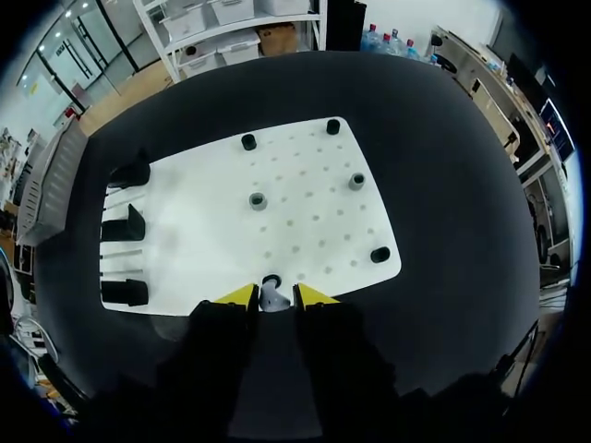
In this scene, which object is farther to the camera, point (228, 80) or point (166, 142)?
point (228, 80)

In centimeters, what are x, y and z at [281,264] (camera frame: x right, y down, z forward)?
(-0.2, 3.5, 13.7)

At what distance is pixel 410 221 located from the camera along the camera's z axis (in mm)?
145

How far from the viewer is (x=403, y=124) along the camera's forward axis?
17.9 centimetres

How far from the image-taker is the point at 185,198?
0.16 meters

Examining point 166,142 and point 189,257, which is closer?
point 189,257

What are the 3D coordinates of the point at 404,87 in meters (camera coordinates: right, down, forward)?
(0.182, -0.194, 0.205)

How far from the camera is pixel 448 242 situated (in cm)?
13.5

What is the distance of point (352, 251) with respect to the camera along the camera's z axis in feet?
0.45

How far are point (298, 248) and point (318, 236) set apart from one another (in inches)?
0.66

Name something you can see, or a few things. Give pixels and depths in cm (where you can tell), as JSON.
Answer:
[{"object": "white board", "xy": [306, 221], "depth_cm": 14.6}, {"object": "small black round holder", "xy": [271, 281]}]

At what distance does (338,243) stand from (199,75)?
0.33 meters

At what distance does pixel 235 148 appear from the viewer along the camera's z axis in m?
0.17

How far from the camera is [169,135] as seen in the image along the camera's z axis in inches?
7.78

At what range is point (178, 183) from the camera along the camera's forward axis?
0.544 feet

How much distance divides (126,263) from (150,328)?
0.221ft

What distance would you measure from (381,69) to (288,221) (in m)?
0.30

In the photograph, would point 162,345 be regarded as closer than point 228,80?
Yes
